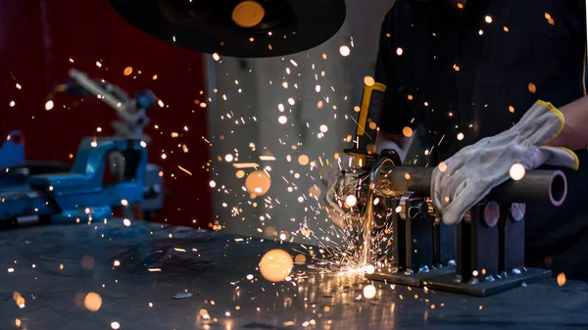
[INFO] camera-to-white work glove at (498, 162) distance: 5 ft
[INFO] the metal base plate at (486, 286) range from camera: 5 ft
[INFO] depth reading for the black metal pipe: 5 ft
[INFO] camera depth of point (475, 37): 7 ft
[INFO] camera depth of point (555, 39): 6 ft
